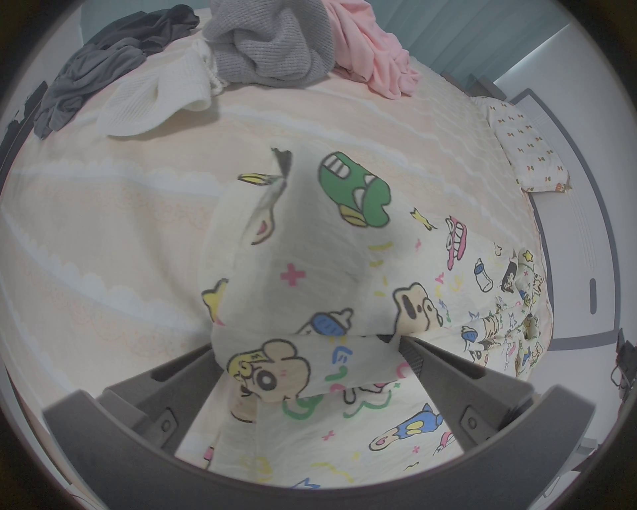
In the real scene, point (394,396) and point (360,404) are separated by 1.0 in, point to point.
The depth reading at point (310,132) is 4.6 in.
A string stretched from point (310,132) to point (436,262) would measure 5.5 in.
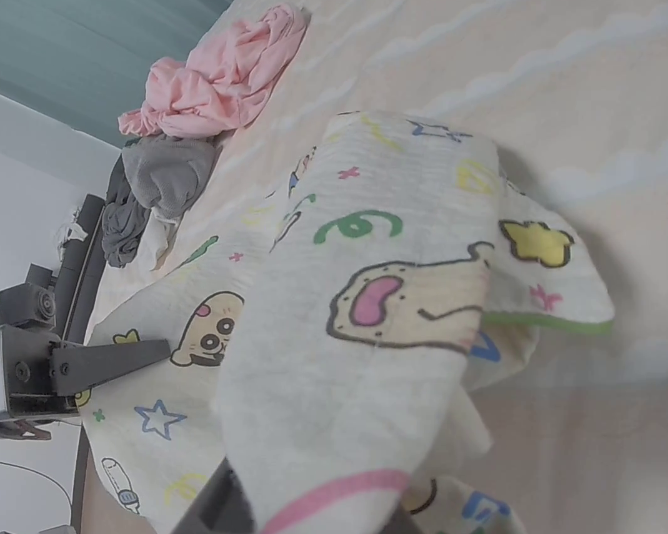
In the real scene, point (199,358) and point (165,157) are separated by 13.9 in, point to point.
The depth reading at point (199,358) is 6.6 in.
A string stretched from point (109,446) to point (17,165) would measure 105.6 in.
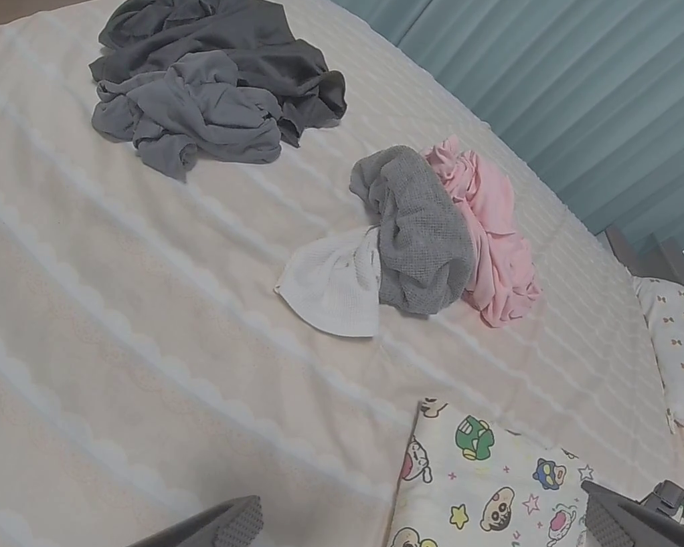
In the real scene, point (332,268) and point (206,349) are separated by 5.7 in, point to point.
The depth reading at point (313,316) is 12.7 in.
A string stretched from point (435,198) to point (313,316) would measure 6.8 in.
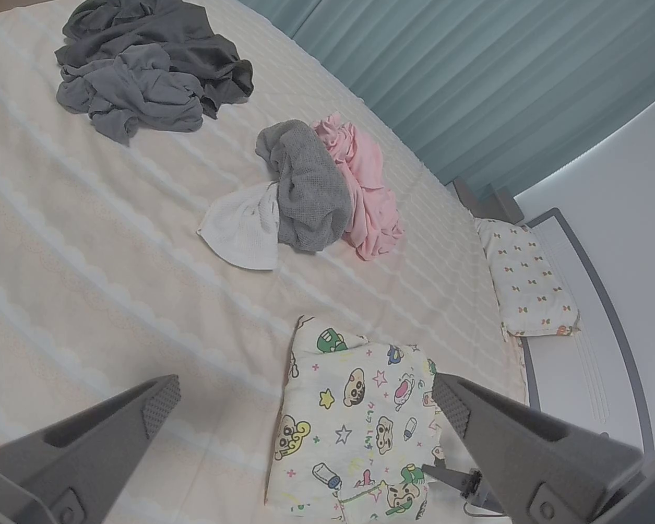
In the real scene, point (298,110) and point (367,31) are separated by 36.2 in, point to point.
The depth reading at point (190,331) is 9.9 in.
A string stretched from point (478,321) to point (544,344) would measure 23.1 in.
